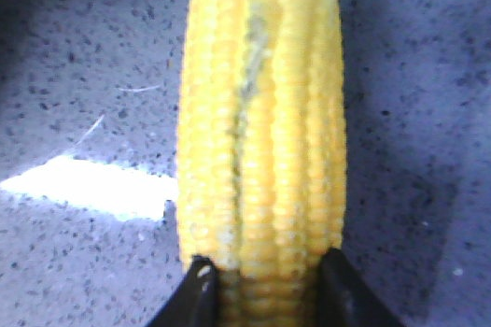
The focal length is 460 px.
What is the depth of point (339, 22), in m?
0.121
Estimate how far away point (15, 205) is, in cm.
16.8
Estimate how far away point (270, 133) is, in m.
0.106
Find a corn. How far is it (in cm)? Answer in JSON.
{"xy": [262, 115], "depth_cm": 10.6}
